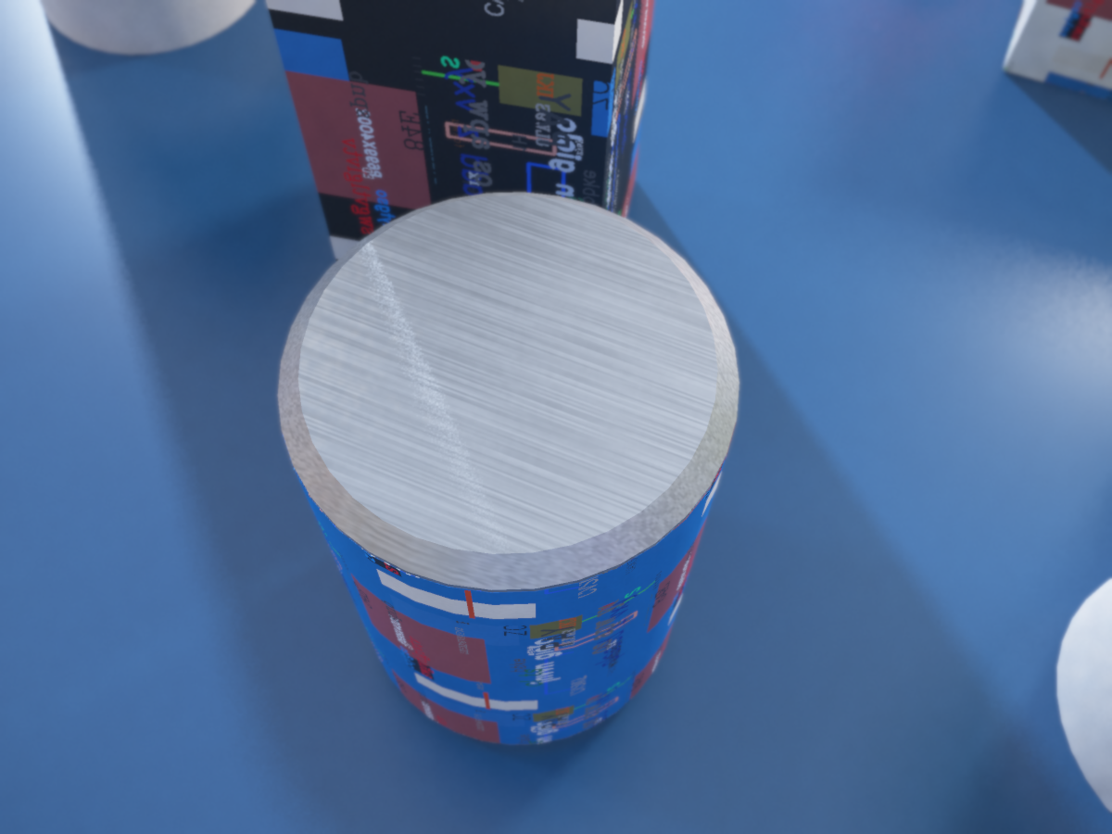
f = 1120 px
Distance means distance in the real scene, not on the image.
| d(the spot at (501,310), the spot at (505,155)) | 65 millimeters |
| the spot at (662,577) → the can located at (511,452) length | 37 millimeters |
| the can located at (511,452) distance to camera | 169 millimeters |
| 3D distance between the spot at (88,711) and the spot at (677,550) | 157 millimeters |
